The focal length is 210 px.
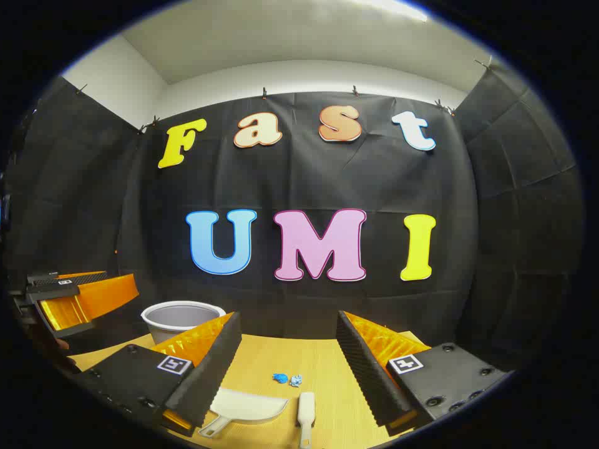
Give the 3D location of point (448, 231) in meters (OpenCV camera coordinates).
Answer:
(0.637, 0.026, 0.673)

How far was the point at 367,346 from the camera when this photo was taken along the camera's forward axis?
3.32 inches

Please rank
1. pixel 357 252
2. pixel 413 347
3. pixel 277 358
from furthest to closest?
pixel 357 252 → pixel 277 358 → pixel 413 347

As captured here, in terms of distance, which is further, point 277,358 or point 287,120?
point 287,120

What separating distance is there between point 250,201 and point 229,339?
2.230 feet

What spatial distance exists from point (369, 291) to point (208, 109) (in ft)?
4.06

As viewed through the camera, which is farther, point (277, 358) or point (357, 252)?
point (357, 252)

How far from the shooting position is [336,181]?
2.376ft

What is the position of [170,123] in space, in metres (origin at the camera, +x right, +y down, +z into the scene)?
(-0.715, -0.669, 0.820)

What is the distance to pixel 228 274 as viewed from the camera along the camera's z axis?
2.356ft

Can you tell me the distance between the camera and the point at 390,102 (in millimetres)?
762

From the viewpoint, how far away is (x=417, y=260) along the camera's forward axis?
0.67 m

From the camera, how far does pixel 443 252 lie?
2.190ft

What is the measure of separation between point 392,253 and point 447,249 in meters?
0.28

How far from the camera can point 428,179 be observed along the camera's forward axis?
698mm

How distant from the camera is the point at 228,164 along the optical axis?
2.496 feet

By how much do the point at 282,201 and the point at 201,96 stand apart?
97.1 centimetres

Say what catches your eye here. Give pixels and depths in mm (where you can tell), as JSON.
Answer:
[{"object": "blue trash", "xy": [284, 378], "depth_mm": 366}, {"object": "dustpan", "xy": [248, 407]}, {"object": "small white broom", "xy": [306, 408]}, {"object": "garbage bin", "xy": [182, 318], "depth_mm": 509}]
